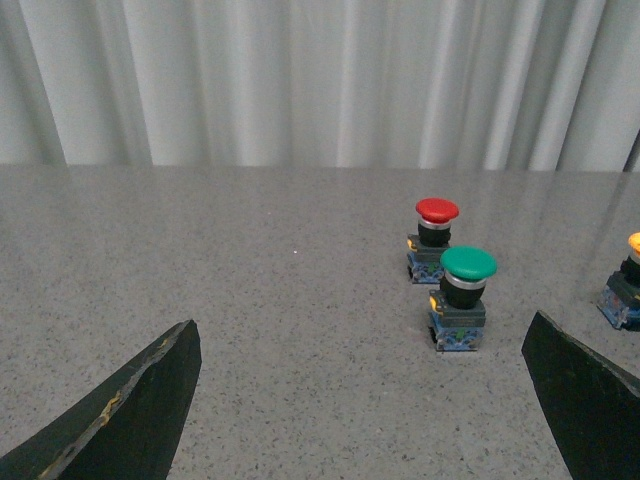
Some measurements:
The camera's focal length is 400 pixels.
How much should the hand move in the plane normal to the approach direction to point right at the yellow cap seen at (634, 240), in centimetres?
24.3 cm right; 8.5 cm down.

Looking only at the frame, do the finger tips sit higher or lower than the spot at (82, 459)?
Higher.

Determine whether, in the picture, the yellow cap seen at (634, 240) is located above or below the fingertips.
Above.

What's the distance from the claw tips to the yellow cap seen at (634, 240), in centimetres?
32.4 cm.

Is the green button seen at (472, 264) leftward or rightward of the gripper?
Right.

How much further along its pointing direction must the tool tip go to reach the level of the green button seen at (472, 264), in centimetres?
15.5 cm.

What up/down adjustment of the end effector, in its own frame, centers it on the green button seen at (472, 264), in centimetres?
8.0 cm down.

